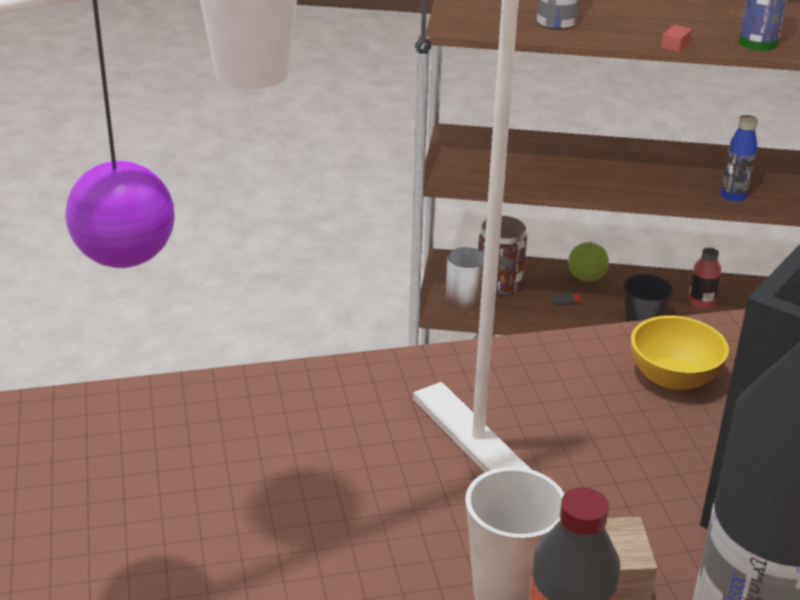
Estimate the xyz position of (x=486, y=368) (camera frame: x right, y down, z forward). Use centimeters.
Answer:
(7.1, 5.6, 103.5)

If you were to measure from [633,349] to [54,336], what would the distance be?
180.8 cm

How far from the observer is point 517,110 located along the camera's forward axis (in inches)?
144.14

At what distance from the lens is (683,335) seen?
119.4 cm

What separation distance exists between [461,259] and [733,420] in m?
1.560

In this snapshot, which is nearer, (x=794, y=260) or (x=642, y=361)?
(x=794, y=260)

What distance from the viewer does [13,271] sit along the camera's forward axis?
289.7 cm

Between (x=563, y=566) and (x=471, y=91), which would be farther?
(x=471, y=91)

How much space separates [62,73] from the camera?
12.480 ft

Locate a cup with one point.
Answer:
(513,513)

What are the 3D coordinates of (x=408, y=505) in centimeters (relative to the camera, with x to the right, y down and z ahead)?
(0.7, 16.7, 102.5)

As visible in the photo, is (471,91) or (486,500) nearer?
(486,500)

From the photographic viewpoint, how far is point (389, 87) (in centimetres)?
377.3

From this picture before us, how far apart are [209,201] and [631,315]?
1323mm

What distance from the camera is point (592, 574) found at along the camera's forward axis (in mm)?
799

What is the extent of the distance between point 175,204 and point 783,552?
8.410 feet

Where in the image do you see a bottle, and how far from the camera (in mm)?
(577,552), 797 mm

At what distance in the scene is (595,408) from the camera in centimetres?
113.5

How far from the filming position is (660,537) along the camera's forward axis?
3.286ft
